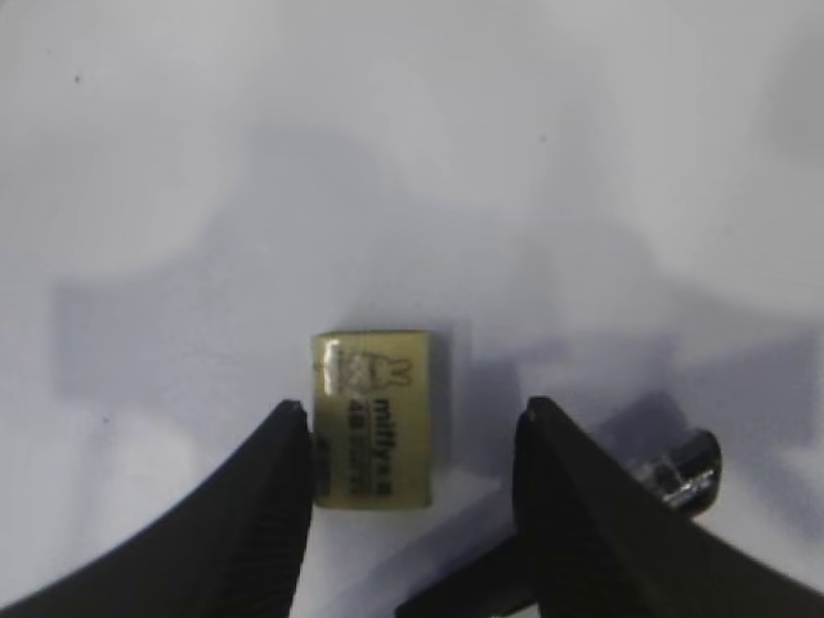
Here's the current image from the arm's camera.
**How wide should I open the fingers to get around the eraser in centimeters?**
2.1 cm

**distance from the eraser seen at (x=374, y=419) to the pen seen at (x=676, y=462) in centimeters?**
5.5 cm

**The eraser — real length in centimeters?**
3.2 cm

